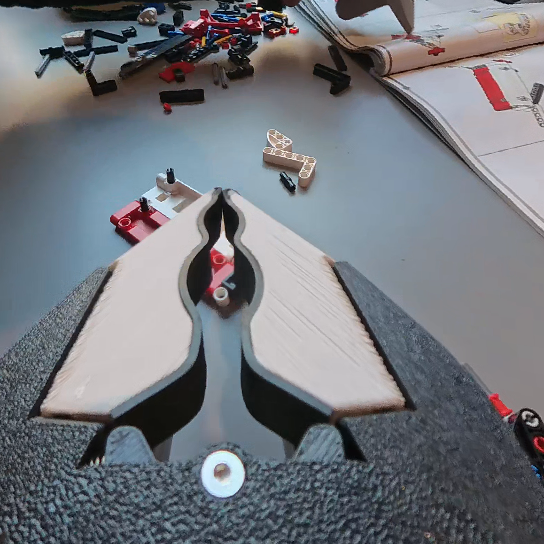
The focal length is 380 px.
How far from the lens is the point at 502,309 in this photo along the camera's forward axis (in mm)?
212

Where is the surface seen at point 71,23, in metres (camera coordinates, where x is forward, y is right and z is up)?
(0.408, -0.251, 0.310)

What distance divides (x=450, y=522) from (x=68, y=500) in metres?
0.048

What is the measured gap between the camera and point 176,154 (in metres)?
0.273

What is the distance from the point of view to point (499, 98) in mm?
306

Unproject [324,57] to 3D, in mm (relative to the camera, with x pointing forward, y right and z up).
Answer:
(362, 49, 215)

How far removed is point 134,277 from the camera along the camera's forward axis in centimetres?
8.9

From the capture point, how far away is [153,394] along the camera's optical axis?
2.61 inches

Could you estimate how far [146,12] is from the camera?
0.394 m

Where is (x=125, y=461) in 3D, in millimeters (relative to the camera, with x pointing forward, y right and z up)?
(57, -22, -27)

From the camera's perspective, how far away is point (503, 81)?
31.7 cm

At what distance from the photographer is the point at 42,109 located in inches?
11.88

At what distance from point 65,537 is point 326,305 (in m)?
0.061

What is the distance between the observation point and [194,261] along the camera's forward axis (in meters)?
0.097
